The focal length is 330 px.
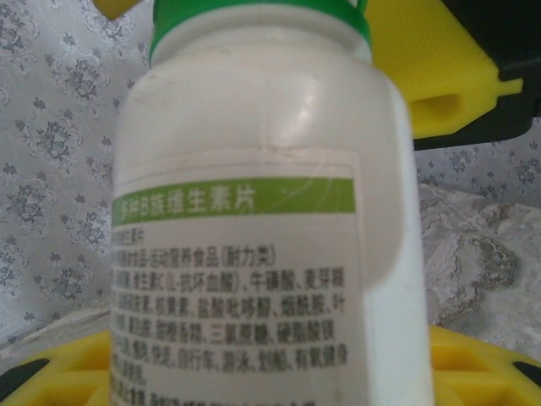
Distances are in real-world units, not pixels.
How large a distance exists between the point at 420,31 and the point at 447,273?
426 millimetres

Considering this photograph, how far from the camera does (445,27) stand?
7.1 centimetres

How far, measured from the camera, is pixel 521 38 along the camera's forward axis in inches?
2.49

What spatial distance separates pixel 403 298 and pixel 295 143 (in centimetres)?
2.7

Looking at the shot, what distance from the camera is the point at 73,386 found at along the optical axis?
0.180 feet

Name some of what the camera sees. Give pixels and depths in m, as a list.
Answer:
- white bottle (254, 212): 0.044 m

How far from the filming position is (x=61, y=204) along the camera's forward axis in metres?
0.444

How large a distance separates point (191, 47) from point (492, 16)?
0.060 metres

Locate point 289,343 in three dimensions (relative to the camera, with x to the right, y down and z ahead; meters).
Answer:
(0.002, 0.018, 0.041)

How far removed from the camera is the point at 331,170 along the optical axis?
0.045 meters

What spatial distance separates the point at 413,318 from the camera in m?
0.049

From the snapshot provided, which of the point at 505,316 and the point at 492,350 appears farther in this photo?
the point at 505,316

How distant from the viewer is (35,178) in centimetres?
41.9

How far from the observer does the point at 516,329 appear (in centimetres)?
34.2

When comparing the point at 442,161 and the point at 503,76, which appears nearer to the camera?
the point at 503,76

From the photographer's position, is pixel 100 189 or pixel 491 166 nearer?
pixel 100 189

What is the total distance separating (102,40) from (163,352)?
502 mm

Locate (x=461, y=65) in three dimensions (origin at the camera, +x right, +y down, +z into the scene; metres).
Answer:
(0.039, -0.028, 0.068)
